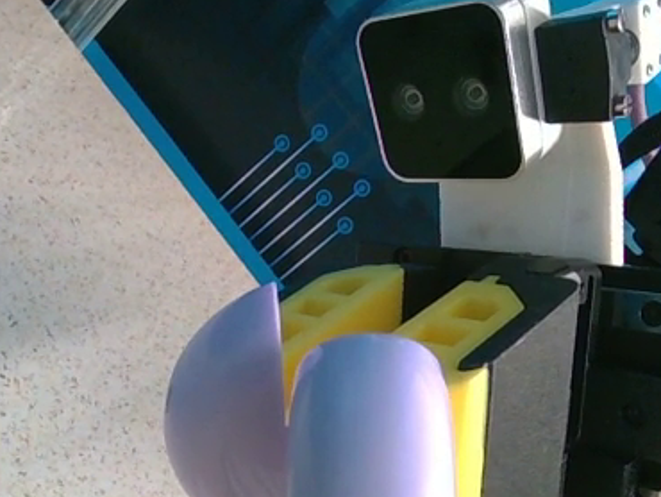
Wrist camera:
I want to know how far the lavender case located at (x=367, y=481) is from the camera. Report lengths in centimeters. Answer in a sentence.
The distance from the camera to the lavender case located at (x=367, y=481) comes out to 7.3 cm.
Tell which is farther away: the spot at (x=24, y=381) or the spot at (x=293, y=229). Answer in a sentence.
Ranking the spot at (x=24, y=381) and the spot at (x=293, y=229) by depth, the farther comes out as the spot at (x=293, y=229).
What's the depth of the spot at (x=349, y=15) in this frame in centimeters? Answer in a sentence.
The range from the camera to the spot at (x=349, y=15) is 72.0 cm.
Work out how far the spot at (x=527, y=481) is from the camera's viewpoint. Report lengths in centimeters. Answer in a sentence.
The distance from the camera to the spot at (x=527, y=481) comes out to 12.9 cm.
What distance is the spot at (x=45, y=20) from the camera at in centimeters? Answer in a sentence.
Measured from the camera, the spot at (x=45, y=20) is 71.9 cm away.
I'd like the distance from the camera to the spot at (x=11, y=231). Report lengths in centimeters. Answer in a sentence.
The camera is separated from the spot at (x=11, y=231) by 46.7 cm.
Please give distance of the spot at (x=349, y=15) from the lavender case located at (x=367, y=481). Report lengths in centimeters. Answer in a sentence.
The lavender case located at (x=367, y=481) lies at a distance from the spot at (x=349, y=15) of about 69.6 cm.
